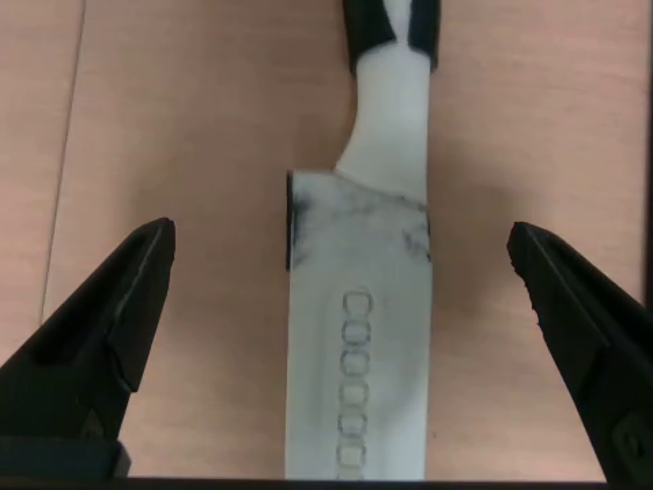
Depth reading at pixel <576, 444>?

about 0.161m

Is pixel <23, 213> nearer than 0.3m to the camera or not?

yes

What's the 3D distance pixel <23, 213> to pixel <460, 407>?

about 0.174m

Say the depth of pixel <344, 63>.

about 0.169m

